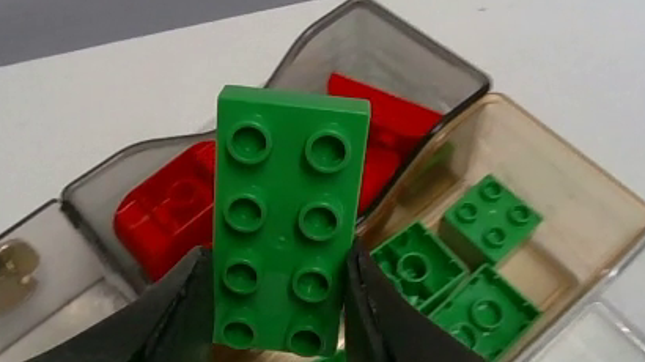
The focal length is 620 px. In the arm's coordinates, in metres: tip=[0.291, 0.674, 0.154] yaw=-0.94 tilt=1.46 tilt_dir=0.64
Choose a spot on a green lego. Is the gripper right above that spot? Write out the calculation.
Green lego: pixel (291, 150)
Spot straight below the gripper: (281, 263)
Gap right in the image ≈ 0.004 m
Gap up in the image ≈ 0.008 m
Image right, in the arm's axes = (cos(yaw), sin(yaw)) = (cos(-0.94), sin(-0.94)) = (0.590, -0.808)
Image up, in the arm's axes = (-sin(yaw), cos(yaw)) = (0.808, 0.590)
Move = gap right × image right + gap up × image up = 0.004 × (0.590, -0.808) + 0.008 × (0.808, 0.590) = (0.009, 0.001) m
Target = tip + move = (0.291, 0.674) + (0.009, 0.001) = (0.300, 0.675) m
Length of the move = √(0.009² + 0.001²) = 0.009 m
Lined up (within 0.02 m)? 0.009 < 0.02, so yes
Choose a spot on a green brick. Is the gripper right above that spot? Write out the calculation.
Green brick: pixel (486, 312)
Spot straight below the gripper: (281, 263)
Gap right in the image ≈ 0.079 m
Gap up in the image ≈ 0.032 m (measured in the arm's xy plane; from this camera angle, the point appears below the landing spot)
Image right, in the arm's axes = (cos(yaw), sin(yaw)) = (cos(-0.94), sin(-0.94)) = (0.590, -0.808)
Image up, in the arm's axes = (-sin(yaw), cos(yaw)) = (0.808, 0.590)
Move = gap right × image right + gap up × image up = 0.079 × (0.590, -0.808) + 0.032 × (0.808, 0.590) = (0.072, -0.045) m
Target = tip + move = (0.291, 0.674) + (0.072, -0.045) = (0.363, 0.629) m
Length of the move = √(0.072² + (-0.045)²) = 0.085 m
Lined up (within 0.02 m)? 0.085 ≥ 0.02, so no
